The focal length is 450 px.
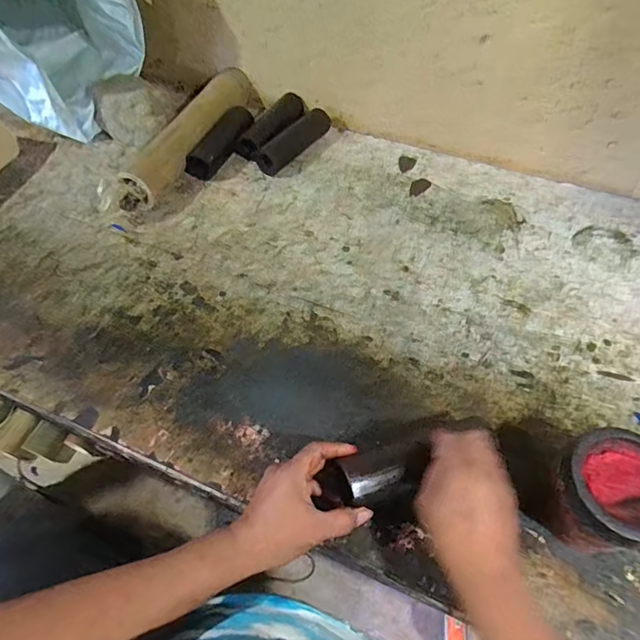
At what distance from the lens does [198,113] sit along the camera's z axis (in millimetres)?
858

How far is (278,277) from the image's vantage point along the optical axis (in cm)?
69.6

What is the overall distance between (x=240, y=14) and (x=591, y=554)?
101.9 centimetres

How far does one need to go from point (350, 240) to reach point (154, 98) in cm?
47.1

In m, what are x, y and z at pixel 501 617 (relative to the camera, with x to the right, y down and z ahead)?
(0.141, 0.231, 0.350)

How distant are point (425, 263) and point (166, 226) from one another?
437mm

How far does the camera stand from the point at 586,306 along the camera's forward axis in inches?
26.66

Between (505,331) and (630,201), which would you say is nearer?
(505,331)

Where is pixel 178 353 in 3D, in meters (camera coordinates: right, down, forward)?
(-0.190, 0.044, 0.607)

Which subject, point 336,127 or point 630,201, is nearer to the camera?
point 630,201

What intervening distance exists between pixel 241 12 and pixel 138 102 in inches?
10.31

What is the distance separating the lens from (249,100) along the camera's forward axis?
3.268 feet

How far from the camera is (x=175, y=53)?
1019mm

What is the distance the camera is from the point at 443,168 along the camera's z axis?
0.871 metres

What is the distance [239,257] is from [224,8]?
1.711 feet

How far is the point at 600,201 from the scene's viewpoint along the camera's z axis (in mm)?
816

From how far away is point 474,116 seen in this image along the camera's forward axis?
32.87 inches

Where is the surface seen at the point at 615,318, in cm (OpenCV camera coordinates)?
(43.3, -0.2, 66.1)

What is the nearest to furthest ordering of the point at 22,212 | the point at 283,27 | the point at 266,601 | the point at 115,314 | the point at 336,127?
the point at 266,601 < the point at 115,314 < the point at 22,212 < the point at 283,27 < the point at 336,127

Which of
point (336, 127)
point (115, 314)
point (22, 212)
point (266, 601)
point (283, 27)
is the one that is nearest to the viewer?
point (266, 601)

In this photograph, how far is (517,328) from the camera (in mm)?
651

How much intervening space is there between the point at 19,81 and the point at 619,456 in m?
1.038

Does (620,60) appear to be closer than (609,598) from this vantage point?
No
